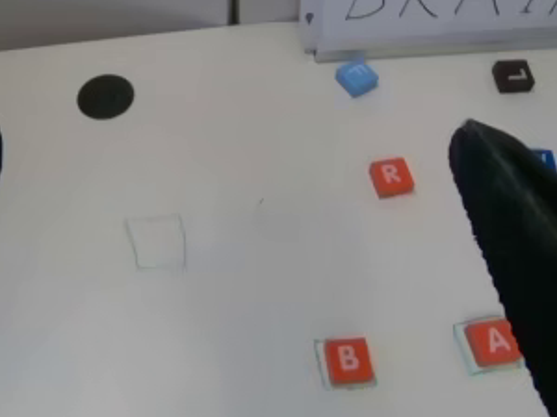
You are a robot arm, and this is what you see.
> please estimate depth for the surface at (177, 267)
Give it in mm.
506
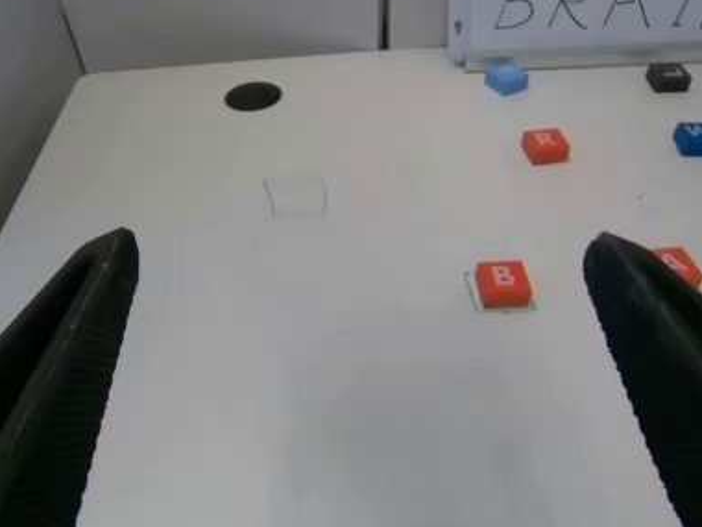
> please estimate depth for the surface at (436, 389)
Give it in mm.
354
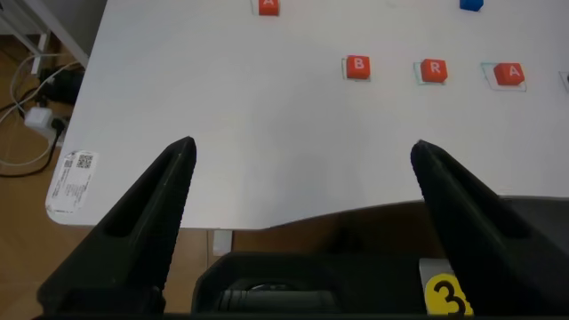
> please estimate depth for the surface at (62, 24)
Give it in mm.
470
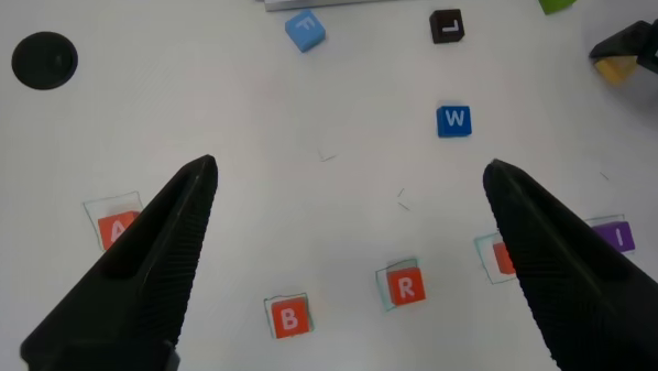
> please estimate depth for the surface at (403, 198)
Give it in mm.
358
